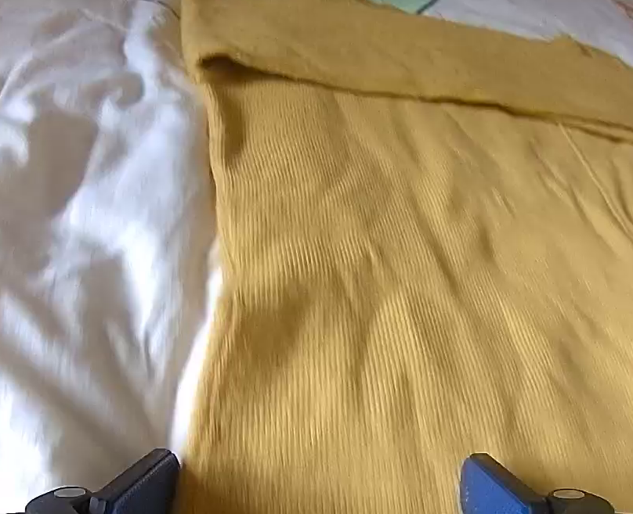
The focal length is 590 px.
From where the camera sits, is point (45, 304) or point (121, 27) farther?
point (121, 27)

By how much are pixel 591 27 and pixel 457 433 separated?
49.6cm

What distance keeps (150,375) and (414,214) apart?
12.0cm

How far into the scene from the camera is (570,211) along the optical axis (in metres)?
0.253

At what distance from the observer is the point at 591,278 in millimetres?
220

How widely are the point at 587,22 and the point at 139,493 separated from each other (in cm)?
57.5

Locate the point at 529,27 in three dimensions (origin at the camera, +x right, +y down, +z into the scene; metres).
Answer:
(0.171, -0.192, 0.431)

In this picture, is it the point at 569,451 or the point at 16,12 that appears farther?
the point at 16,12

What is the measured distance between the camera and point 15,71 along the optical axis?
9.36 inches

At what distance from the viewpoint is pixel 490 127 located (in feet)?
0.954

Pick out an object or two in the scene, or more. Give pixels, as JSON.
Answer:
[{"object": "band", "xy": [406, 51]}]

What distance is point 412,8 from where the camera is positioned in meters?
0.400

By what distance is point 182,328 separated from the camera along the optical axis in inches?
6.64

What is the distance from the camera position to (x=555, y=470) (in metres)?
0.150

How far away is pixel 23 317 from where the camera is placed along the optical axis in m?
0.145

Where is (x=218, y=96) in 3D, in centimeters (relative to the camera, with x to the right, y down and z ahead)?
(-4.3, -7.2, 25.2)

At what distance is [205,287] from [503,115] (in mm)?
203

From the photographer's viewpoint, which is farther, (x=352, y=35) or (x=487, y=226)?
(x=352, y=35)
